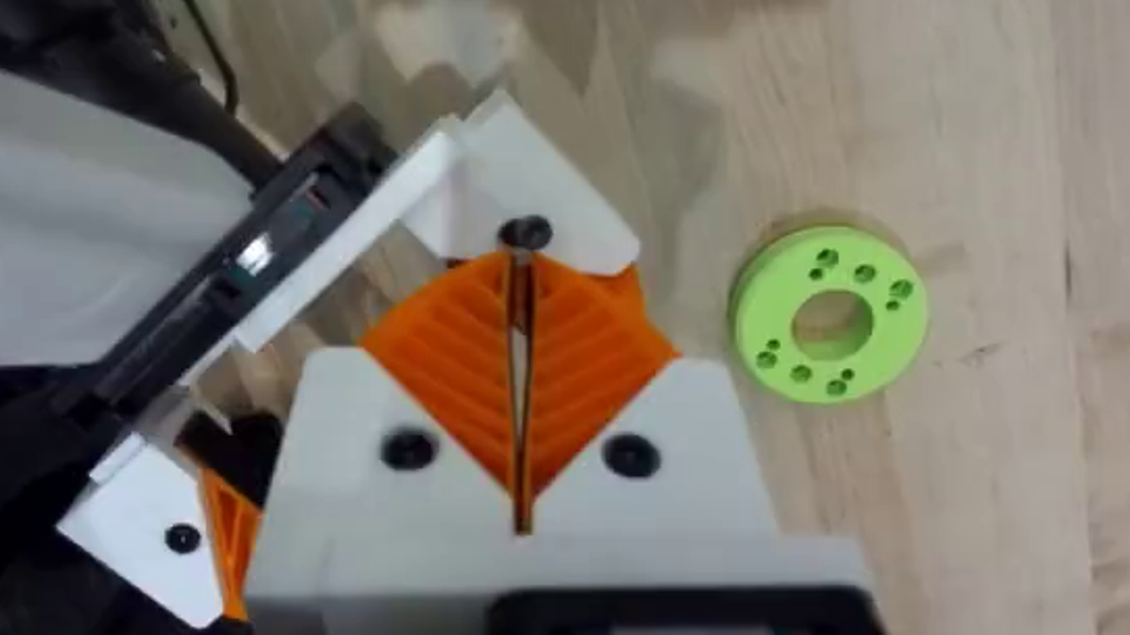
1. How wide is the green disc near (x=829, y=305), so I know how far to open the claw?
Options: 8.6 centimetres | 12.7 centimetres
8.6 centimetres
